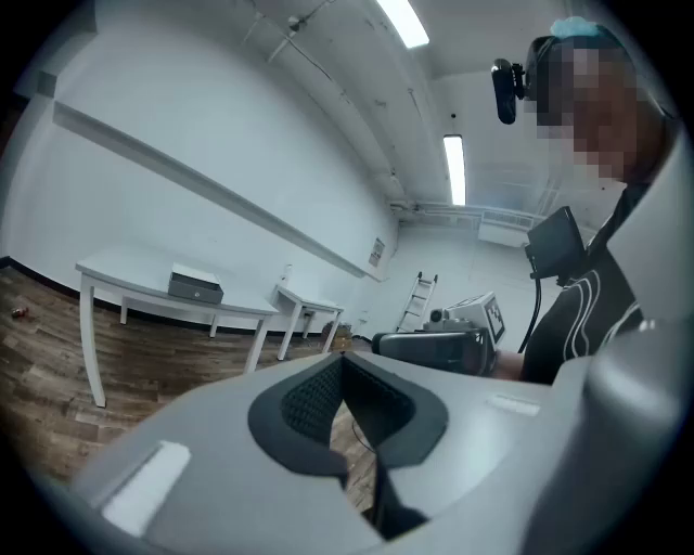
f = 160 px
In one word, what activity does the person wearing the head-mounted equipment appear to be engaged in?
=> Teleoperation
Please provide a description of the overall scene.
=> The photograph is a wide-angle view of an indoor room with white walls, a wood-look floor and bright ceiling lights. White tables stand along the wall on the left, and a ladder leans near the far wall. On the right, a person in dark clothing with a head-mounted device stands close to the camera, and a gripper with dark, textured jaws occupies the foreground.
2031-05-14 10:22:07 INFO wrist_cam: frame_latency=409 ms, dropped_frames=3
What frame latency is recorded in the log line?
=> The recorded frame latency is 409 ms.
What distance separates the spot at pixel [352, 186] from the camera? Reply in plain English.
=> The depth is 7.9 feet.
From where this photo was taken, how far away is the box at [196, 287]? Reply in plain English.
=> 1.8 feet from the camera.
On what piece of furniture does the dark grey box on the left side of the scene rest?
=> On a white table.
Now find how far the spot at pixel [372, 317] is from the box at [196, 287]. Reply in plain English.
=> Roughly 11.4 feet in a straight line.
